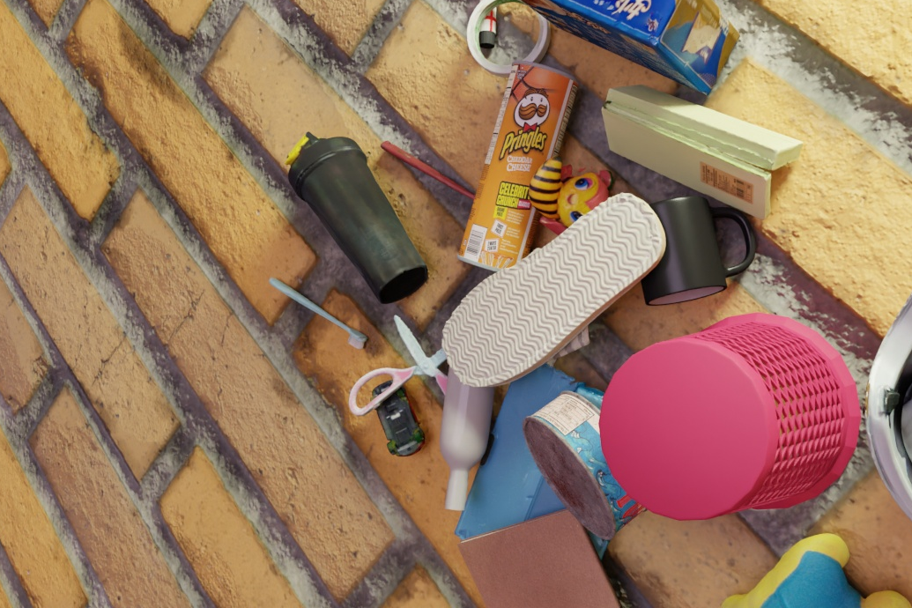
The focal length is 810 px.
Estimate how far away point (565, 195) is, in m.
0.81
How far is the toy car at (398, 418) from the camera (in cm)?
93.6
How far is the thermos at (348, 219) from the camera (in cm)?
95.5
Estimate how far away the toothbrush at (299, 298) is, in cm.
102.6
